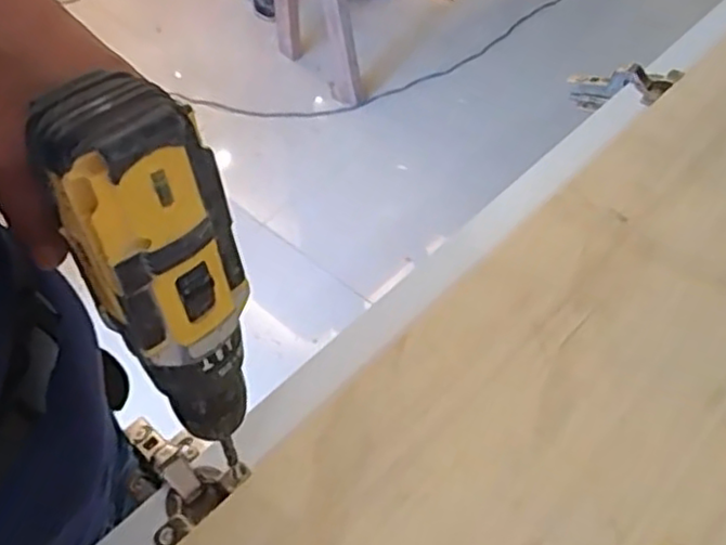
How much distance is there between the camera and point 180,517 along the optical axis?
40.6cm

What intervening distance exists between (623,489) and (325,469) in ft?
0.52

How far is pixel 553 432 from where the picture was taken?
0.40 m

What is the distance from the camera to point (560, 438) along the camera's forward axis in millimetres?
400

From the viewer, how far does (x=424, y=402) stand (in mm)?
419

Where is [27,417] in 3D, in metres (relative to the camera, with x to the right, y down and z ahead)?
(-0.136, 0.058, 0.296)

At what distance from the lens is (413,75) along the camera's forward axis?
2.08 m

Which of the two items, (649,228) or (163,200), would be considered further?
(649,228)

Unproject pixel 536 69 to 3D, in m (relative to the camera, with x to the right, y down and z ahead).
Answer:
(0.511, -0.596, 2.037)

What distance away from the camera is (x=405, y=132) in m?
2.02

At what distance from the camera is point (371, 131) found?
2.05m

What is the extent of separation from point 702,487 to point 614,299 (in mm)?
126

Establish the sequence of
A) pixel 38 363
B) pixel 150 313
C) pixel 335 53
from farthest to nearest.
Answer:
1. pixel 335 53
2. pixel 38 363
3. pixel 150 313

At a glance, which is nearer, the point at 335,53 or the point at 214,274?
the point at 214,274

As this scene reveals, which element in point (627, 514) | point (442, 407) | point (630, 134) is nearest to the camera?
point (627, 514)

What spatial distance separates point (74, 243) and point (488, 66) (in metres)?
1.93

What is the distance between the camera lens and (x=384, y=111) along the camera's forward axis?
2052 mm

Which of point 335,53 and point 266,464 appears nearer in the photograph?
point 266,464

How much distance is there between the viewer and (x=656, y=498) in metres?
0.37

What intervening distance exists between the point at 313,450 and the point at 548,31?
6.688ft

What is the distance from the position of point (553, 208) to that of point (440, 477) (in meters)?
0.23

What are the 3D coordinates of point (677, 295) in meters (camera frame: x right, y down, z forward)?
(0.201, 0.014, 0.455)

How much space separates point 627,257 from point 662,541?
190mm
